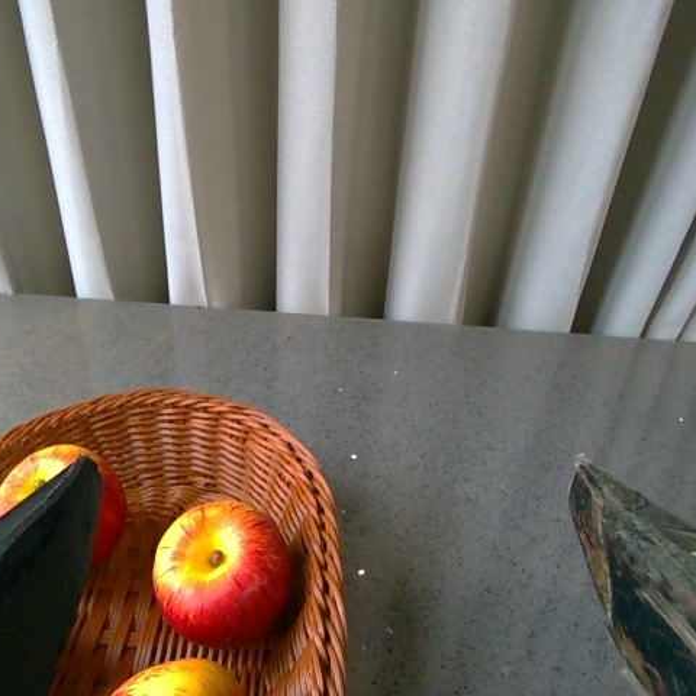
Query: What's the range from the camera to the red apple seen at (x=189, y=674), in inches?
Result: approximately 8.9 inches
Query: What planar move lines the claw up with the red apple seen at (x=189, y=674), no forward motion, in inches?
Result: 1.7 inches left / 6.0 inches down
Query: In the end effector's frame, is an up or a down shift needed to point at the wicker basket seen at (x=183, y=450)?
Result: down
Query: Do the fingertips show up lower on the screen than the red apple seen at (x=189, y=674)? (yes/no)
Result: no
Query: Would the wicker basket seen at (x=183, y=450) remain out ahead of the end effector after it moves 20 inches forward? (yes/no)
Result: no
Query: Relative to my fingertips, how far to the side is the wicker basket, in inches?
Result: 3.0 inches left
